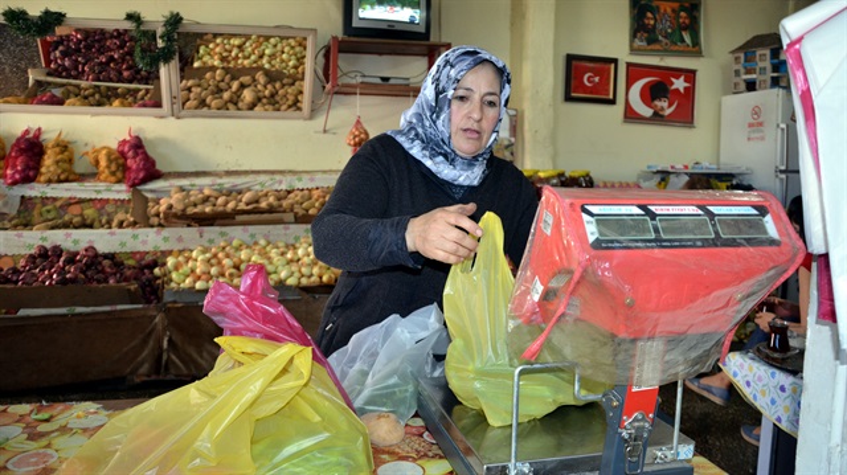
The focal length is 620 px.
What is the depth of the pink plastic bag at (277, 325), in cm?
120.1
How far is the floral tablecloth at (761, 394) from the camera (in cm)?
202.3
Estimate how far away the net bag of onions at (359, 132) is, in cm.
470.7
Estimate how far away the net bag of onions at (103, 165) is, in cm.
433.2
